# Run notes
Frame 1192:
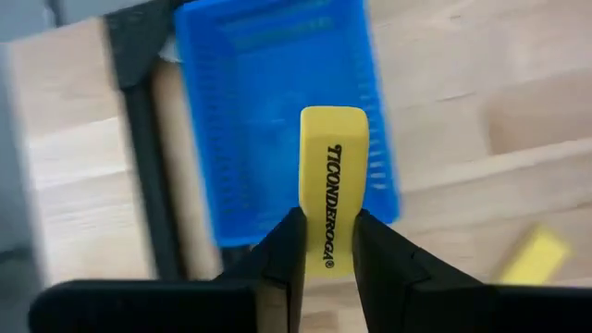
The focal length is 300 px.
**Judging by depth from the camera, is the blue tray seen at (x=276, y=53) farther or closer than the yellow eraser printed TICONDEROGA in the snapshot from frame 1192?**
farther

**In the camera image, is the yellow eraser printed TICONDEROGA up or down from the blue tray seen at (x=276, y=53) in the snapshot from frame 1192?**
down

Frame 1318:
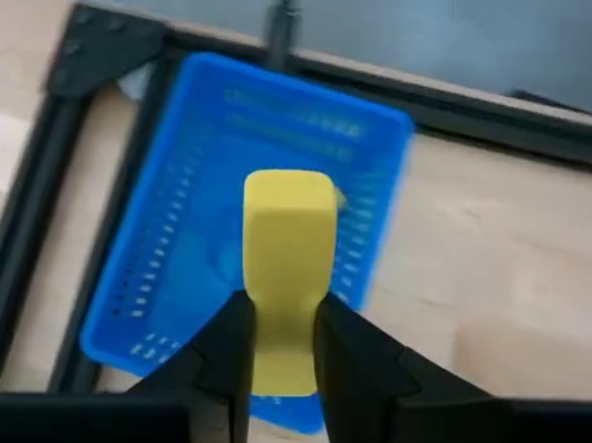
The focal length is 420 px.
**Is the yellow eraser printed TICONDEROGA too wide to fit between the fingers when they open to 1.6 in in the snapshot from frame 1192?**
No.

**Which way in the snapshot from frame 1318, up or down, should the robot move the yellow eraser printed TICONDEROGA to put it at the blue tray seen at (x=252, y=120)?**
up

